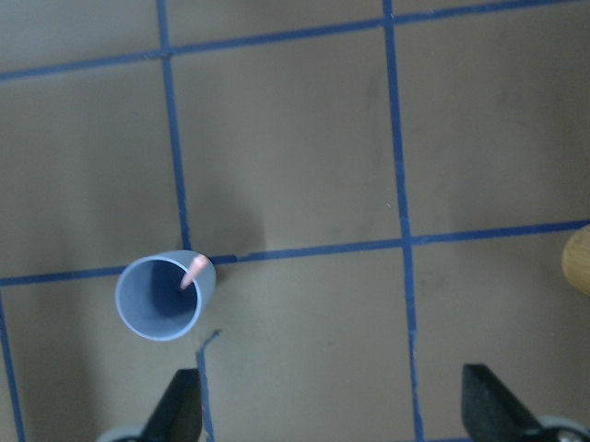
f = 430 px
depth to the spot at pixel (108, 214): 0.491 m
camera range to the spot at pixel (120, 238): 0.493 m
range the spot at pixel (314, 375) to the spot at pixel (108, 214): 0.300 m
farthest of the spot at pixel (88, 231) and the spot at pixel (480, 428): The spot at pixel (88, 231)
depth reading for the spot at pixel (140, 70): 0.473 m
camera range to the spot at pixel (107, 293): 0.501 m
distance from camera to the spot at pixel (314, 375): 0.491 m
